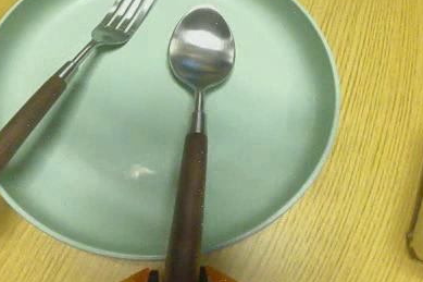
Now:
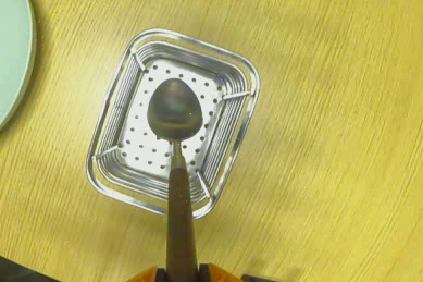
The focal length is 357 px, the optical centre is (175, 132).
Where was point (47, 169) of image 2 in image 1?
[320, 268]
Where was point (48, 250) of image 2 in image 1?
out of view
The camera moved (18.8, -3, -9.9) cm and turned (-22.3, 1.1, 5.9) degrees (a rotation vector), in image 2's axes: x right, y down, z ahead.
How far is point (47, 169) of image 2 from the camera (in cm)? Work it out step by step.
Same point in image 1: (320, 268)
Lens distortion: too large to triangulate
Estimated depth ≈ 28.8 cm
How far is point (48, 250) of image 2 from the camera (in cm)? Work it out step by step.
Same point in image 1: out of view, so can't triangulate
Estimated depth ≈ 28.9 cm
